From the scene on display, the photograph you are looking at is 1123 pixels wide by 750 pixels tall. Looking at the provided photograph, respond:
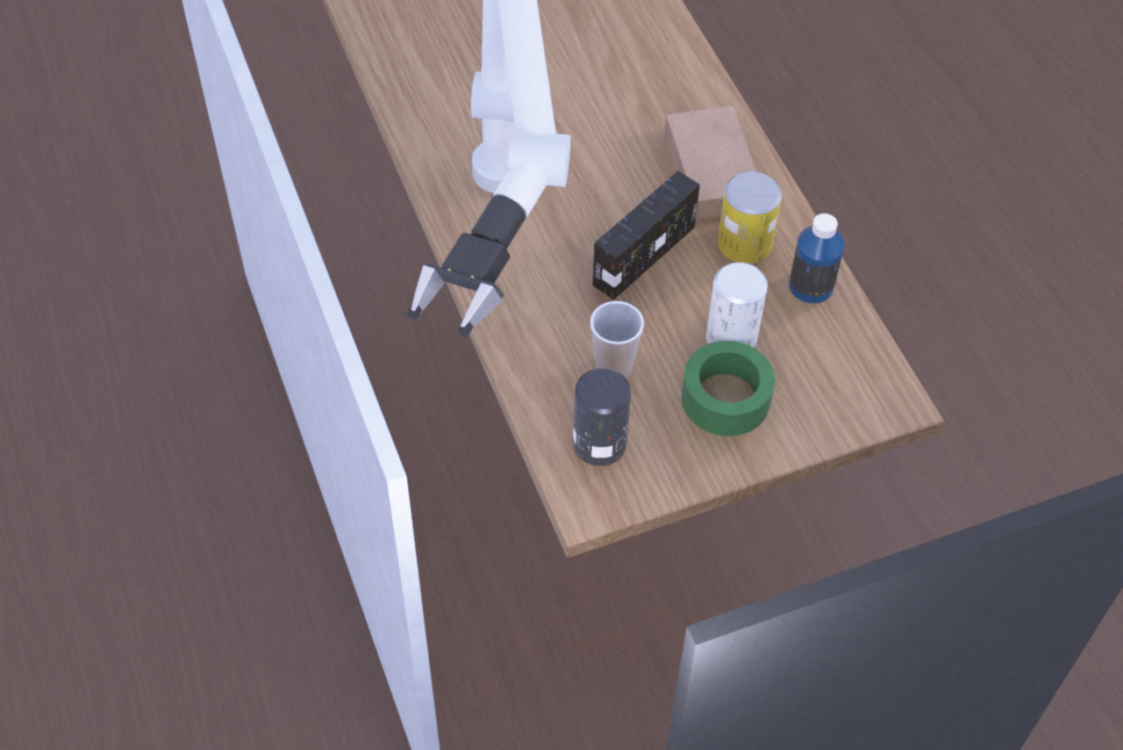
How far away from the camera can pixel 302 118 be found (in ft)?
10.623

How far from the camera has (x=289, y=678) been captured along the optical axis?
2541mm

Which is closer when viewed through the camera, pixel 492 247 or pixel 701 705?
pixel 701 705

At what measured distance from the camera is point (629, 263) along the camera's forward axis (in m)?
2.104

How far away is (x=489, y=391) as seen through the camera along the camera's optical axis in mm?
2863

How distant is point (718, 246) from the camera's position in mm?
2179

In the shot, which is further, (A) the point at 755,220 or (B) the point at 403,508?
(A) the point at 755,220

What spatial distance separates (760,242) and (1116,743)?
1018mm

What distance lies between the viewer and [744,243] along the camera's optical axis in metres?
2.132

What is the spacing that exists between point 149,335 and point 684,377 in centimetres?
128.5

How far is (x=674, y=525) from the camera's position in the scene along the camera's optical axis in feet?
8.891

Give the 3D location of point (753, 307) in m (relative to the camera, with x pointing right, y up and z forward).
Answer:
(0.236, 0.083, 1.995)

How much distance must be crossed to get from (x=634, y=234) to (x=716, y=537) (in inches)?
30.72

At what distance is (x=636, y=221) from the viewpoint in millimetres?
2095

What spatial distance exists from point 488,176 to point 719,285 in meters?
0.401

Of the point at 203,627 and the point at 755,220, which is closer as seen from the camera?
the point at 755,220

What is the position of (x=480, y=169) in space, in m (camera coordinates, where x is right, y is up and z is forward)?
(-0.111, 0.282, 2.217)
